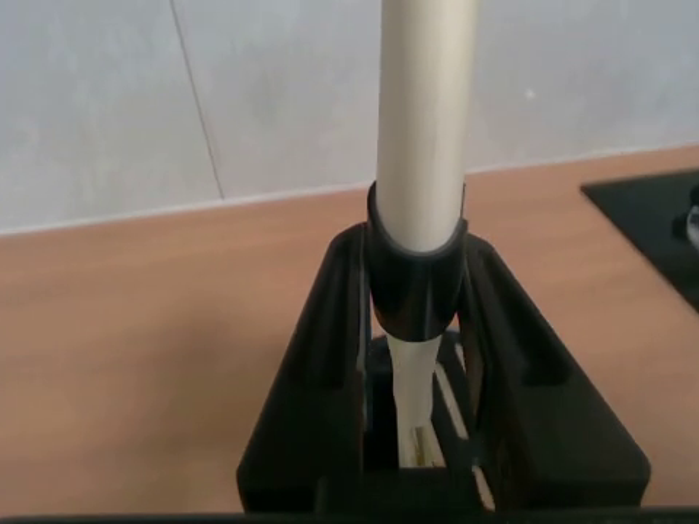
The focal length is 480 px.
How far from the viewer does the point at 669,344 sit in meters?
0.410

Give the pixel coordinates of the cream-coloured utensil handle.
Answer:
(421, 101)

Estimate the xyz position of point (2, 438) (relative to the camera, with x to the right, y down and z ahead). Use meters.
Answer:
(-0.284, 0.145, 0.401)

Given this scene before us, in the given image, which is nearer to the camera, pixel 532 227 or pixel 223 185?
pixel 532 227

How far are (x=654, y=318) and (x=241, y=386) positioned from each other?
0.392m

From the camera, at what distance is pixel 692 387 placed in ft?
1.243

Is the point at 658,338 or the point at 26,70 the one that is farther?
the point at 26,70

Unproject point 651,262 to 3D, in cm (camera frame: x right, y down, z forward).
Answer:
(31.7, 0.1, 47.9)

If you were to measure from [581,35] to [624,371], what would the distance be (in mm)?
372

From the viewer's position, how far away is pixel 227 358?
0.460 meters

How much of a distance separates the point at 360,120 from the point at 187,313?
0.317 m

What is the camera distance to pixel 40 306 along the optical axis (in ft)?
1.663

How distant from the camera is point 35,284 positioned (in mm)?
530

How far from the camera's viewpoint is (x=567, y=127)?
60.3 cm

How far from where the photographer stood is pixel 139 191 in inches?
24.74

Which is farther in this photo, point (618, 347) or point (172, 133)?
point (172, 133)

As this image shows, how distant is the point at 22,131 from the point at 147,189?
142 millimetres

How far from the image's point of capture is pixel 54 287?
1.727 feet
